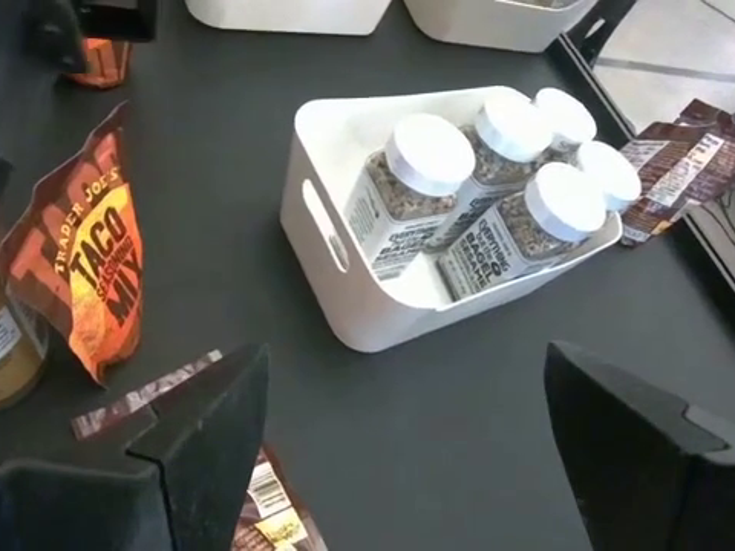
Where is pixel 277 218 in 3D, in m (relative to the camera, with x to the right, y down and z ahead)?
(-0.061, -0.039, 0.334)

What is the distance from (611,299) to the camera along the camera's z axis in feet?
1.36

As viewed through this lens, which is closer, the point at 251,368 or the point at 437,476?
the point at 251,368

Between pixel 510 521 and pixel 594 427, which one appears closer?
pixel 594 427

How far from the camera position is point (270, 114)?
380mm

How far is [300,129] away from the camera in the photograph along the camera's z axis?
0.27 m

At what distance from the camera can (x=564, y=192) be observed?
0.27 m

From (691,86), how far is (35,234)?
11.266ft

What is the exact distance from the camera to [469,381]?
0.32 m

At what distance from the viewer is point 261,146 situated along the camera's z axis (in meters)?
0.36

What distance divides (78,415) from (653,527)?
0.25 m

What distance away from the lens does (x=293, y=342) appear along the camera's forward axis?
0.29m

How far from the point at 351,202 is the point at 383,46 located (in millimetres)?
262

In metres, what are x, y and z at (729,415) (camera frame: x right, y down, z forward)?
(0.284, 0.110, 0.395)

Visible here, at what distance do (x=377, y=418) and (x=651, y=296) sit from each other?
0.942ft

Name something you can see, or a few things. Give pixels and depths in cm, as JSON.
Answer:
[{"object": "taco-mix packet", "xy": [86, 276], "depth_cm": 18.6}]

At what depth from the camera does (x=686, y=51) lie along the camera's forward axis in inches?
120.25

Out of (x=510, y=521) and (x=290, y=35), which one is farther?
(x=290, y=35)
